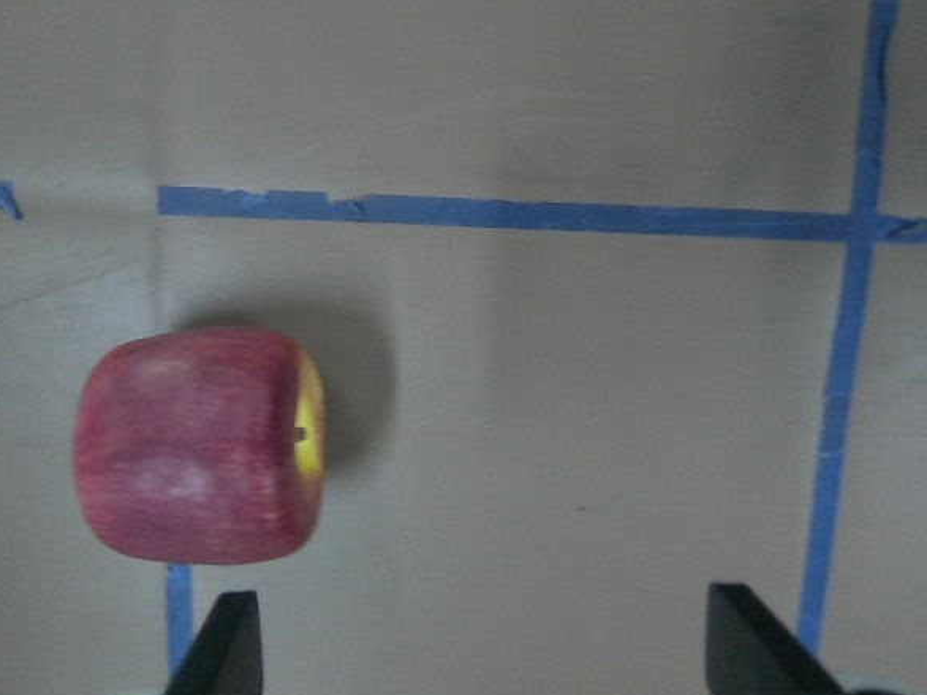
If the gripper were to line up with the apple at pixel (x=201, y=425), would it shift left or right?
Left
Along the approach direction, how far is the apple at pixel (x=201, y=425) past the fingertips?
5.1 cm
